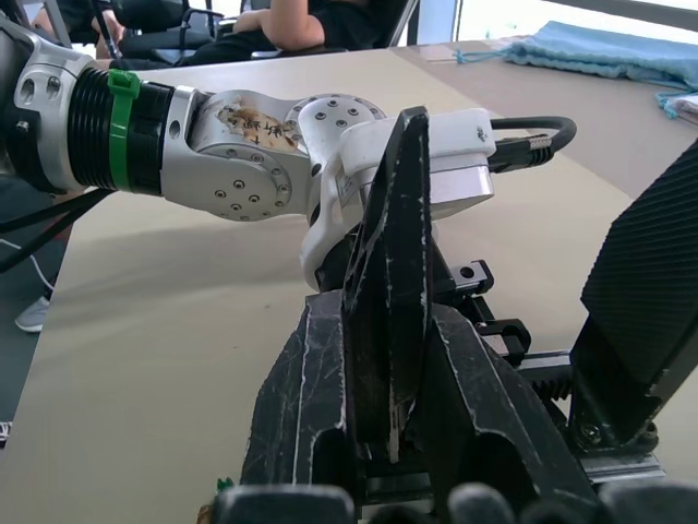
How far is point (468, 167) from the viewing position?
12.8 centimetres

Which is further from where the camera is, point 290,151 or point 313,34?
point 313,34

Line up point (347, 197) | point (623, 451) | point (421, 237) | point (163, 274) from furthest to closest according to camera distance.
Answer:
1. point (163, 274)
2. point (347, 197)
3. point (623, 451)
4. point (421, 237)

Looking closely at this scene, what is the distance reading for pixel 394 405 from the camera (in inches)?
3.09

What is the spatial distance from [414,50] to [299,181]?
0.559m

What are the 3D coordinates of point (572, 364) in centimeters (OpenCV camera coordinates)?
(6.0, 2.8, 11.7)

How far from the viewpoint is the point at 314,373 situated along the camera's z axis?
6.4 centimetres

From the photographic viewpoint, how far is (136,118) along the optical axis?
20.1cm

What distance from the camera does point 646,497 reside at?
49 mm

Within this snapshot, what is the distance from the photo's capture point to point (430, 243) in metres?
0.068

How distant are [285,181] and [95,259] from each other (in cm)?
14.5

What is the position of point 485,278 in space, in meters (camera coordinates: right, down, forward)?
(0.050, 0.006, 0.163)

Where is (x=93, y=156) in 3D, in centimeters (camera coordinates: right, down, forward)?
(-12.3, -5.0, 20.1)

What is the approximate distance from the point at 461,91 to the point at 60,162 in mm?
443

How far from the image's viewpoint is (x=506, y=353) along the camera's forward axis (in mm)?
129

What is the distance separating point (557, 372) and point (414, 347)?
0.076m

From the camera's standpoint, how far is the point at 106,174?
20.8 centimetres

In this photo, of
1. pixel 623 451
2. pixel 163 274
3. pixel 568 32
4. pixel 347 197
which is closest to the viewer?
pixel 623 451

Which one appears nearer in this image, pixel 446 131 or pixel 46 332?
pixel 446 131

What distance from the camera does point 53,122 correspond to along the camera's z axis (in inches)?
7.43

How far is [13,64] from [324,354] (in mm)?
215

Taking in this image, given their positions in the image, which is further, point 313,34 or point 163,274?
point 313,34

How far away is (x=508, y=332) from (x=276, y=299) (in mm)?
139
